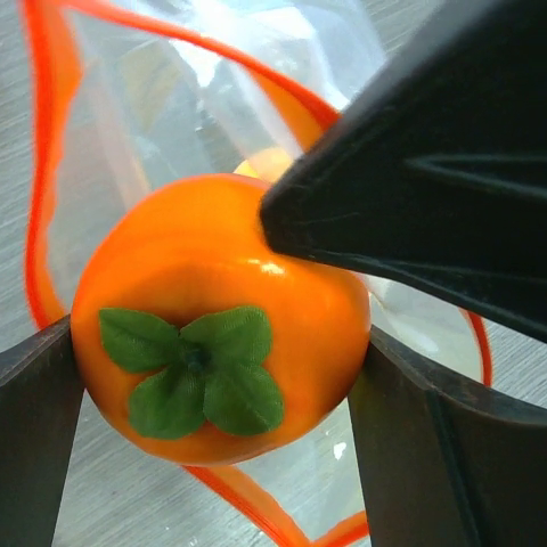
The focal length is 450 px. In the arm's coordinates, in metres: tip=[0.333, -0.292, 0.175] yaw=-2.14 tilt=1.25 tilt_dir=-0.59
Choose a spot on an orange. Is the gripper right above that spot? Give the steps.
Orange: pixel (219, 274)
Going straight down, the gripper lands at: (212, 326)
Gap right in the image: about -0.001 m
Gap up in the image: about -0.002 m
Image right, in the arm's axes = (cos(yaw), sin(yaw)) = (cos(-2.14), sin(-2.14)) = (-0.539, -0.842)
Image up, in the arm's axes = (-sin(yaw), cos(yaw)) = (0.842, -0.539)
Move = gap right * image right + gap up * image up = -0.001 * (-0.539, -0.842) + (-0.002) * (0.842, -0.539) = (-0.001, 0.002) m
New position = tip + move = (0.333, -0.292) + (-0.001, 0.002) = (0.332, -0.290) m
Distance to move = sqrt((-0.001)^2 + 0.002^2) = 0.002 m
Lined up (within 0.02 m)? 0.002 < 0.02, so yes
